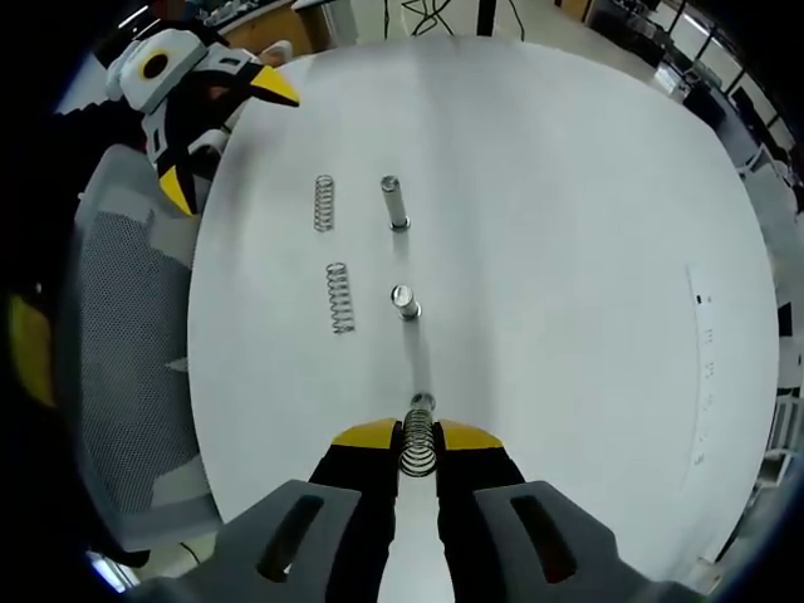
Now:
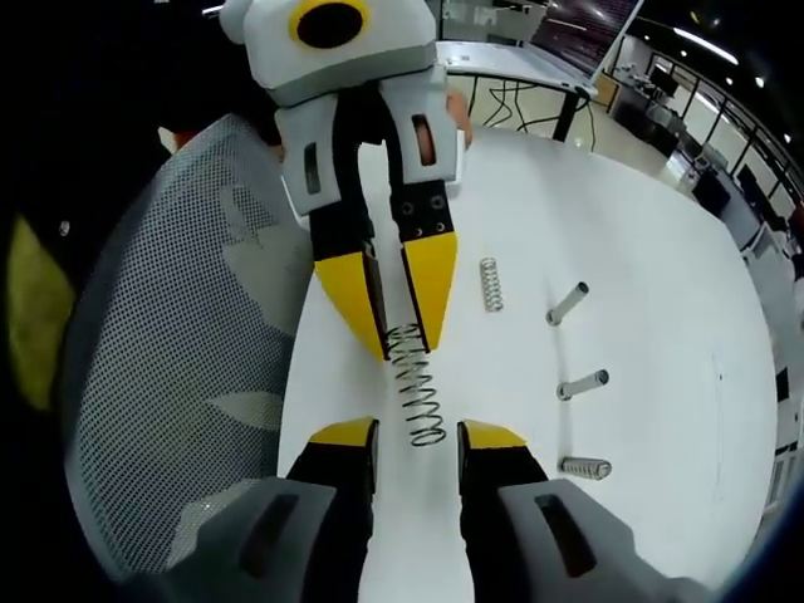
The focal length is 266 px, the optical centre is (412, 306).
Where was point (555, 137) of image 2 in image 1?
[480, 33]
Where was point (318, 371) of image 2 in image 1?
[201, 318]
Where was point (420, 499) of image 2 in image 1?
[273, 424]
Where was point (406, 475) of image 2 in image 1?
[260, 401]
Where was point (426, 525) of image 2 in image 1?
[284, 451]
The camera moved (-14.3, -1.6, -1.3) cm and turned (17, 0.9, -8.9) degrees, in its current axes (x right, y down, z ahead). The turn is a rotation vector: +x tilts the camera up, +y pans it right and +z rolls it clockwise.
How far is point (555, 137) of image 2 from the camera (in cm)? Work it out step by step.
Same point in image 1: (480, 33)
Lens distortion: too large to triangulate
Estimated depth ≈ 50.3 cm
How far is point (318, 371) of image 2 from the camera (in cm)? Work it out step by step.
Same point in image 1: (201, 318)
Lens distortion: too large to triangulate
Estimated depth ≈ 21.0 cm
